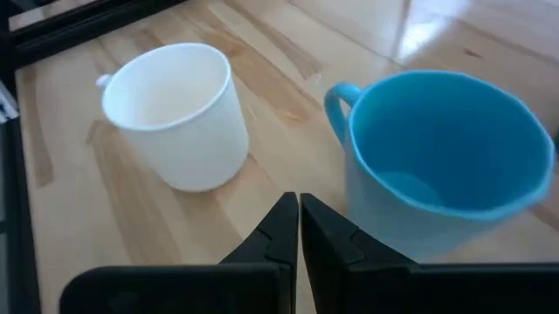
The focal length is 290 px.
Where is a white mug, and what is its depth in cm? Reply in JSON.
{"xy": [171, 105], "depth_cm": 23.6}
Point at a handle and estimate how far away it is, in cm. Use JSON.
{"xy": [346, 92], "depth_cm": 17.1}
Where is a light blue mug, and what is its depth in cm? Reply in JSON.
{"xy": [447, 143], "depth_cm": 17.7}
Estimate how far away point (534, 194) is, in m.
0.110
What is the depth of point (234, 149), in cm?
21.7
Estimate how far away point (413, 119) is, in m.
0.177
